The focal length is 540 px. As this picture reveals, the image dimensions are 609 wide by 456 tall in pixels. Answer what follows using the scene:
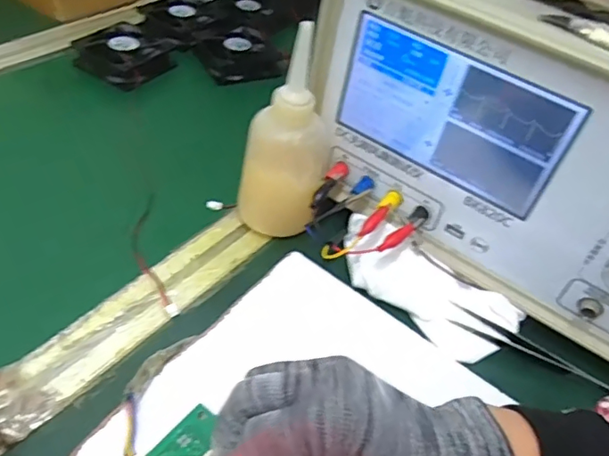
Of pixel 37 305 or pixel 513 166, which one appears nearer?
pixel 513 166

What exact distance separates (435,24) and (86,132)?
1.230ft

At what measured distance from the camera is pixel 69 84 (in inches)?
21.80

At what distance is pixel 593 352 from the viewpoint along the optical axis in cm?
38.1

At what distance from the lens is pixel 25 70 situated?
546 mm

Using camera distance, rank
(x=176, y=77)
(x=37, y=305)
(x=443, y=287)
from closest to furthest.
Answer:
(x=443, y=287) → (x=37, y=305) → (x=176, y=77)

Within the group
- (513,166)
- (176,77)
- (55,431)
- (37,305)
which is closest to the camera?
(55,431)

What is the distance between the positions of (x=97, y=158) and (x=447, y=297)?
375 millimetres

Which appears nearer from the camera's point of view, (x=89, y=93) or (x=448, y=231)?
(x=448, y=231)

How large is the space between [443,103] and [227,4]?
16.34 inches

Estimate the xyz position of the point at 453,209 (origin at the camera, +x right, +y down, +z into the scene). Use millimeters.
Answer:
(111, -14, 401)

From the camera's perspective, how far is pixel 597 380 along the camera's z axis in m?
0.370

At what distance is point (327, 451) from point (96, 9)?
0.622 metres

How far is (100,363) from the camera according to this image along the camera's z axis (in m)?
0.338

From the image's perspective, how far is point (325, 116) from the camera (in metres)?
0.421

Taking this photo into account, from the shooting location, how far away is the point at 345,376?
258 mm

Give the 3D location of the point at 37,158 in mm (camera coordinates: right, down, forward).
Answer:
(-265, -68, 532)

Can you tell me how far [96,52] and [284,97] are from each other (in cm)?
29.7

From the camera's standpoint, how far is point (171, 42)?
61.0 centimetres

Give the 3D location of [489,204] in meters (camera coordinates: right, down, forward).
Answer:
(0.131, -0.017, 0.380)

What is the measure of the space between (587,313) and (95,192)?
17.99 inches

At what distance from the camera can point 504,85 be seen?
332 millimetres

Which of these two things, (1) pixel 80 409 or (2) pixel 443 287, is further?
(2) pixel 443 287
